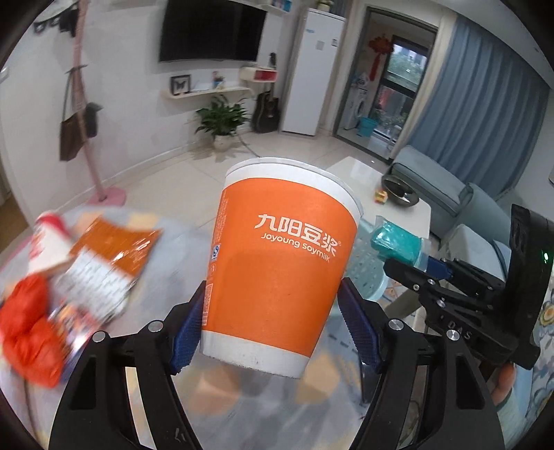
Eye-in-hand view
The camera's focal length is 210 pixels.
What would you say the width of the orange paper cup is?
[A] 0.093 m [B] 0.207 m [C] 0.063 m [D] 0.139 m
C
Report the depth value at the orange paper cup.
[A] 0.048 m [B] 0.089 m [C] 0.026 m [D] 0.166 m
B
